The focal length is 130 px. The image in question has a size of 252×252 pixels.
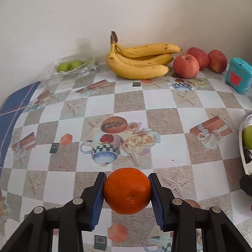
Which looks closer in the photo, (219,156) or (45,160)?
(219,156)

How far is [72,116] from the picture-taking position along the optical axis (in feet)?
0.948

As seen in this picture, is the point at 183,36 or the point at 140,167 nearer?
the point at 140,167

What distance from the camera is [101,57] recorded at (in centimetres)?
41.8

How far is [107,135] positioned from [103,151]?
3.2 cm

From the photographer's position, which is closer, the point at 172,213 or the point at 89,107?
the point at 172,213

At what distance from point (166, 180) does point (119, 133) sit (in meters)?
0.118

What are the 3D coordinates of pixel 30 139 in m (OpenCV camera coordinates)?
(-0.238, 0.026, 0.271)

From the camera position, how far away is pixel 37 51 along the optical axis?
14.62 inches

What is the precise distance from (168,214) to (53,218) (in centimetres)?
6.7

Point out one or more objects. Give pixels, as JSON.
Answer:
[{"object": "teal box", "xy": [240, 75]}, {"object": "plate", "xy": [242, 126]}]

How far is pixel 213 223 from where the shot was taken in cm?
4.5

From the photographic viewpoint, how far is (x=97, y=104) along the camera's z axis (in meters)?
0.298

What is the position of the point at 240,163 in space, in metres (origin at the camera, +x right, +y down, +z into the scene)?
(0.214, 0.063, 0.176)

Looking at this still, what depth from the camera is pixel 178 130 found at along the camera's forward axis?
0.769ft

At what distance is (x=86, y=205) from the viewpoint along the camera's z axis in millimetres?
67

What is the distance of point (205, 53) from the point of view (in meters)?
0.320

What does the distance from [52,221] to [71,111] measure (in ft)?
0.894
